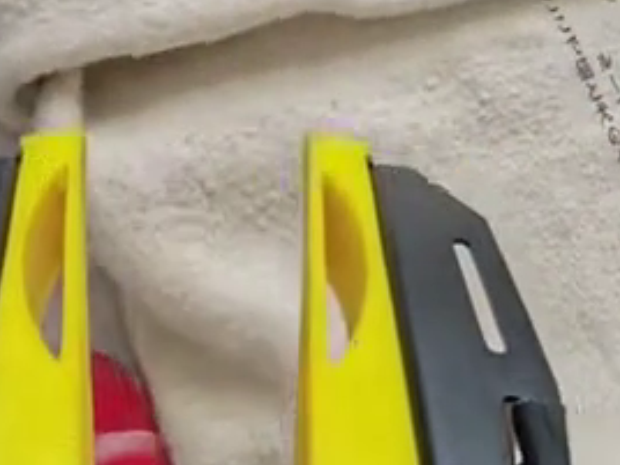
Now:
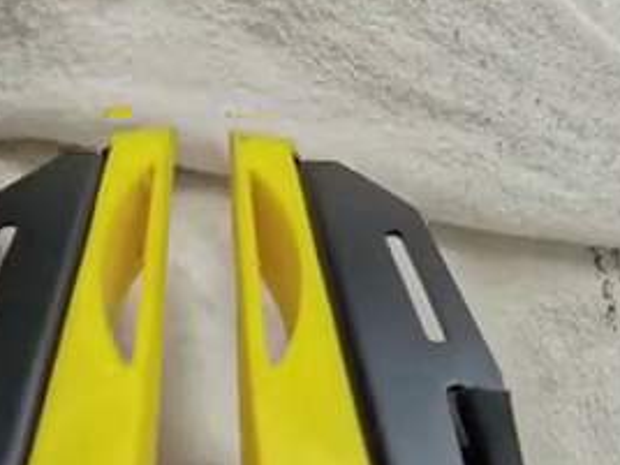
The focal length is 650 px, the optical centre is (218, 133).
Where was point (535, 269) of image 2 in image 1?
[533, 124]
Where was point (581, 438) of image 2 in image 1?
[611, 278]
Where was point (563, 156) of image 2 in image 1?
[539, 14]
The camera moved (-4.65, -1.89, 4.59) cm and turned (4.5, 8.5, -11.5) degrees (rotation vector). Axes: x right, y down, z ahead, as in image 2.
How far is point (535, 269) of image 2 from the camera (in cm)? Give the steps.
Match in image 1: (533, 124)
Lens distortion: too large to triangulate
Depth by eye: about 30.2 cm
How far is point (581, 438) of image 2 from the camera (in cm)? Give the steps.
Match in image 1: (611, 278)
Lens distortion: too large to triangulate
Depth by eye: about 29.6 cm
